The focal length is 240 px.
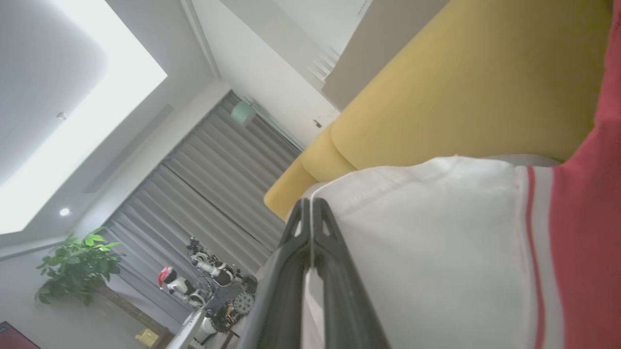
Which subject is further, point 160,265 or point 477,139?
point 160,265

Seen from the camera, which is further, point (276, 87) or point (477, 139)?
point (276, 87)

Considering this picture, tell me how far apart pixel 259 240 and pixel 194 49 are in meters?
2.571

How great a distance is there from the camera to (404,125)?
0.825 meters

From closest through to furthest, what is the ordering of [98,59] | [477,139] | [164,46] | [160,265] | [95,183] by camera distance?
[477,139] < [98,59] < [164,46] < [95,183] < [160,265]

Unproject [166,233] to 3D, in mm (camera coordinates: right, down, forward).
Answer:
(-1988, 672, 3240)

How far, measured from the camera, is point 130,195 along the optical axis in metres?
3.168

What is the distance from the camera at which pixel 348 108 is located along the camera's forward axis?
3.856 ft

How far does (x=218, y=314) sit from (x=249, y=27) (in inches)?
107.44

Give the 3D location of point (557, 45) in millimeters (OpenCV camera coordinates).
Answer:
(479, -272, 428)

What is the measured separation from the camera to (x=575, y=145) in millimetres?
479

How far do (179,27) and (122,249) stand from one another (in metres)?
2.857

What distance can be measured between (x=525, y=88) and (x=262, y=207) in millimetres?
3283

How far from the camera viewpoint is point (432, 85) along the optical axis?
61.9cm

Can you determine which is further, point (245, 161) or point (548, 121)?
point (245, 161)

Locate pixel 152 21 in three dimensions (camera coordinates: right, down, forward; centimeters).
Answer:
(-141.1, -147.0, 204.6)

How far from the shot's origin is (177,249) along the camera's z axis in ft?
10.690

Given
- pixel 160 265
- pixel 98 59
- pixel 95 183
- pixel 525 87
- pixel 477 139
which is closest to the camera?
pixel 525 87

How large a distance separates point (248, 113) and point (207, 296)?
2335 millimetres

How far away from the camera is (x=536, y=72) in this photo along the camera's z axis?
1.444 feet

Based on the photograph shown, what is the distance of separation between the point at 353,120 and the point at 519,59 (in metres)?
0.703

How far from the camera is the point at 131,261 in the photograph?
10.294 feet

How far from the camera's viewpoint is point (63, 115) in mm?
1991
